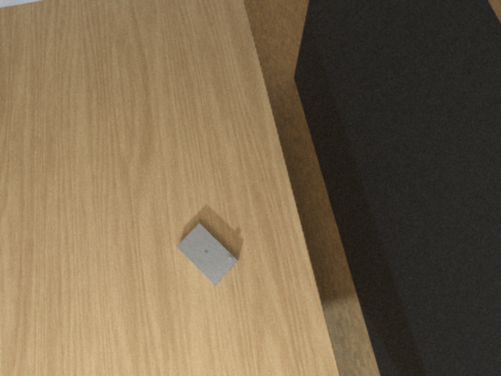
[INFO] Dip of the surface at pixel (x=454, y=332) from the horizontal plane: 90°
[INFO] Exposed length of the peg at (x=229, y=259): 1 centimetre
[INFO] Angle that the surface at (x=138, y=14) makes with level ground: 0°
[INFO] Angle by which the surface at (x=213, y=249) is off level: 0°
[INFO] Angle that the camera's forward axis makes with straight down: 15°
